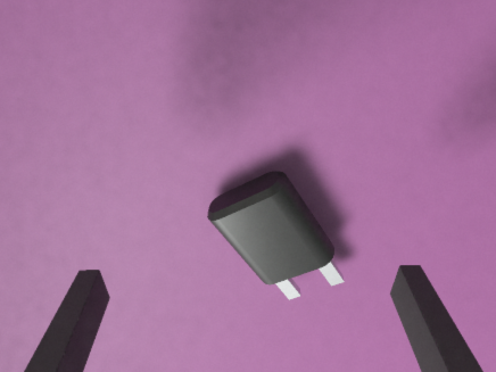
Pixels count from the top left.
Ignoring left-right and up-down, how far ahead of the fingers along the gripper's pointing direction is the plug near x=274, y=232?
The plug near x=274, y=232: 30 mm.
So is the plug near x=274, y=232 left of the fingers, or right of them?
That's right.
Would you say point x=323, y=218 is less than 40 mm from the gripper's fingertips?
no
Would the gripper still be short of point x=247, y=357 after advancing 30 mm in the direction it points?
yes
